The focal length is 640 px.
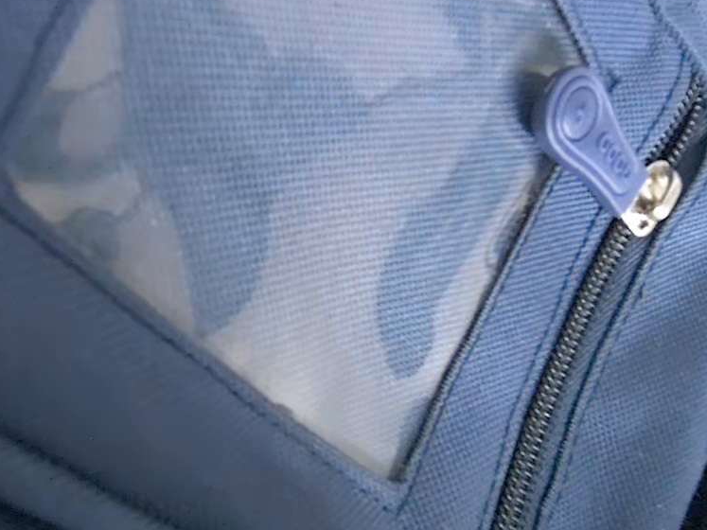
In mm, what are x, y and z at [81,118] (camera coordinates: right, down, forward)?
(-29, -15, 64)

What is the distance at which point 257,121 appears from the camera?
0.081 metres

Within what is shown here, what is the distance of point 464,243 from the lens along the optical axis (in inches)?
4.39

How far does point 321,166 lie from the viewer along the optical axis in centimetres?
9.0

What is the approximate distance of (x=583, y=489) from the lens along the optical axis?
0.142 meters

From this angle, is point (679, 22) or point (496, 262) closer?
point (496, 262)

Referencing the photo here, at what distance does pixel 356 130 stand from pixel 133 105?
0.034m

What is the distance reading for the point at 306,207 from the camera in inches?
3.53

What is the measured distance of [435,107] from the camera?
10.2 cm

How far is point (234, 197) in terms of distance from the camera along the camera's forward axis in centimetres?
8.1

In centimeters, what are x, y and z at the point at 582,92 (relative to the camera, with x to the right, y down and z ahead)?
(3.9, -2.8, 12.1)

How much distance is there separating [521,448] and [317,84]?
0.263ft

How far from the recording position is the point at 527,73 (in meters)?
0.115

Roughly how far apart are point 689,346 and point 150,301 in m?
0.128

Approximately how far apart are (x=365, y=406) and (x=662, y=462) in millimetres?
86

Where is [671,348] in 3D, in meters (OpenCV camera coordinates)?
(0.068, 0.018, 0.153)

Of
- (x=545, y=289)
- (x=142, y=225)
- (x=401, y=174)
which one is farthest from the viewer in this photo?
(x=545, y=289)

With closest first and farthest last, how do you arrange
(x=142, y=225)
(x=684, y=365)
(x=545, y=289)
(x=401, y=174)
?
1. (x=142, y=225)
2. (x=401, y=174)
3. (x=545, y=289)
4. (x=684, y=365)

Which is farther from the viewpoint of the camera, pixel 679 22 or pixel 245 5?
pixel 679 22

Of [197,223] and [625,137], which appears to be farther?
[625,137]

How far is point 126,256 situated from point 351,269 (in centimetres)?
3.6

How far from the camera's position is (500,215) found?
11.6 centimetres

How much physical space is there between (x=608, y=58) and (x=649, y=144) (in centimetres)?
2.1
